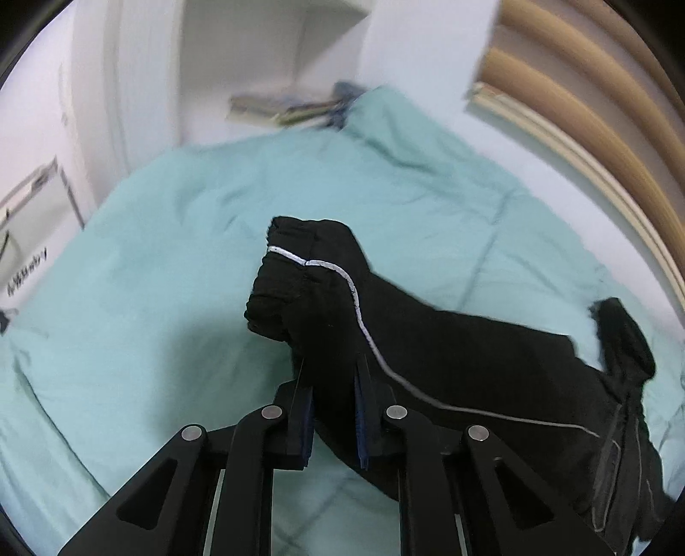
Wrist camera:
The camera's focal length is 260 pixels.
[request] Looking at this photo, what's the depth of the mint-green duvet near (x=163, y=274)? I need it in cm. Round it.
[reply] 20 centimeters
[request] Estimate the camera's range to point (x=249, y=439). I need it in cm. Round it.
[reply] 6 centimeters
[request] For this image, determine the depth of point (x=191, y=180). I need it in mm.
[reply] 244 millimeters
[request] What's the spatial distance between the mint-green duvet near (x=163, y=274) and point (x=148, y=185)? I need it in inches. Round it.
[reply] 4 inches
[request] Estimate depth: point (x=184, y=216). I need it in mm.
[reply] 232 millimeters
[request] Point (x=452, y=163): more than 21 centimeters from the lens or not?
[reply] Yes
